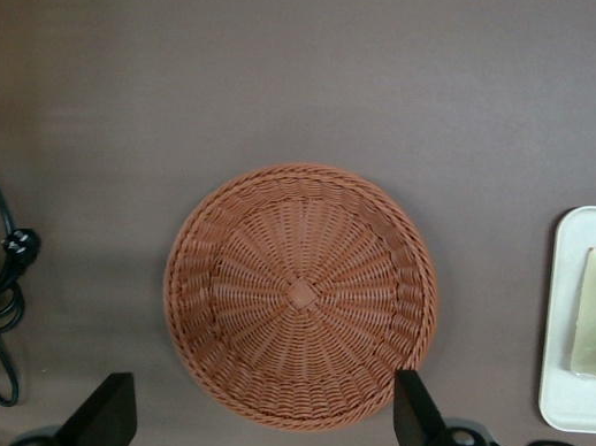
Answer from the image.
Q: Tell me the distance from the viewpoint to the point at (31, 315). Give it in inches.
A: 23 inches
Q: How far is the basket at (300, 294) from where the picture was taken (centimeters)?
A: 51 centimeters
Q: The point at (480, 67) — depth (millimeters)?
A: 481 millimeters
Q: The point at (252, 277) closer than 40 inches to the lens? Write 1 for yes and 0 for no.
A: 1
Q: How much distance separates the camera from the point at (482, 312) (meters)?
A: 0.51 meters
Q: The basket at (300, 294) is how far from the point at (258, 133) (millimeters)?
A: 191 millimeters
